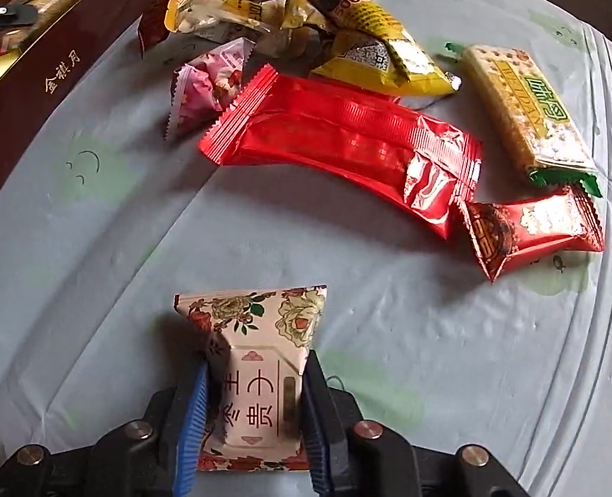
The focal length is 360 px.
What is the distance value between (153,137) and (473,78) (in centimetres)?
17.9

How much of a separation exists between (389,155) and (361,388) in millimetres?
90

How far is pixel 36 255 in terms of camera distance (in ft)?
0.504

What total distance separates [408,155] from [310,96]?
0.051 m

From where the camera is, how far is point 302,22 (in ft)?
0.546

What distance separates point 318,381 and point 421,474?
0.130 feet

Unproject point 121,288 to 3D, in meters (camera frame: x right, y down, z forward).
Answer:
(-0.079, 0.017, 0.141)

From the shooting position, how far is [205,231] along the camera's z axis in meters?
0.149

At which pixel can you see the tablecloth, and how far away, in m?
(525, 383), 0.116 m

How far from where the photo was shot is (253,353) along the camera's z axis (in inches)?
3.89

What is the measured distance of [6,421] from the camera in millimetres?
116

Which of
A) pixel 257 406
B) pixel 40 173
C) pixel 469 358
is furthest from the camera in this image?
pixel 40 173

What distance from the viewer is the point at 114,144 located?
0.590 feet

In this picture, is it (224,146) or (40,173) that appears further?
(40,173)

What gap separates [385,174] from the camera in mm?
139

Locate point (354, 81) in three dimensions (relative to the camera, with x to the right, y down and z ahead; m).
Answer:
(0.024, -0.077, 0.154)

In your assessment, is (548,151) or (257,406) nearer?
(257,406)

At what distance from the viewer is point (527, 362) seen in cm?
11.9
